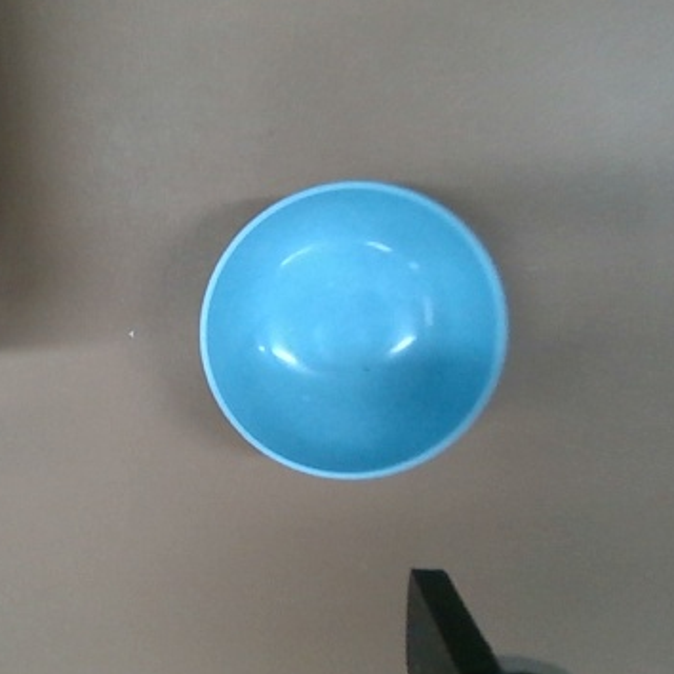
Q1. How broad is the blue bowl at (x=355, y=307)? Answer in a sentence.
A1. Edge to edge, the blue bowl at (x=355, y=307) spans 0.137 metres.

